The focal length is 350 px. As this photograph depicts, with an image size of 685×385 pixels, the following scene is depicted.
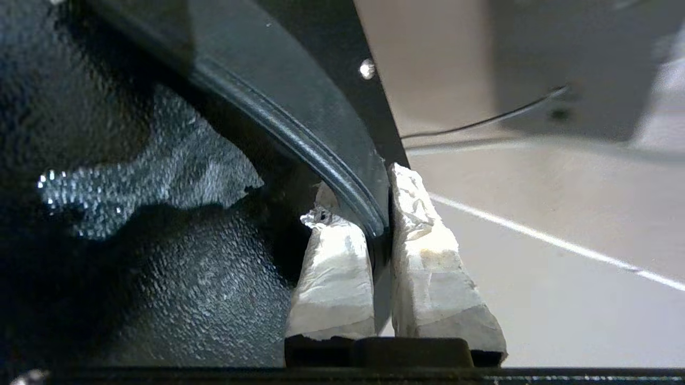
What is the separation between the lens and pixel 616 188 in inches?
11.26

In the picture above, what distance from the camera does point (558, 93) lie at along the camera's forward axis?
22.0cm

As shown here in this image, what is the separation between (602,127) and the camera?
232 mm

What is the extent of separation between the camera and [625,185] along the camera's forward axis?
0.28 meters

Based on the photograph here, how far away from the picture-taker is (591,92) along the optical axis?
0.21 meters

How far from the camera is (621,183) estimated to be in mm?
278

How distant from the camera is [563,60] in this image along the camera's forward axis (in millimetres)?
197

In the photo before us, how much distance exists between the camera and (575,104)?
0.22m

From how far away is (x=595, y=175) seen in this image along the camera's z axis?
28.1cm
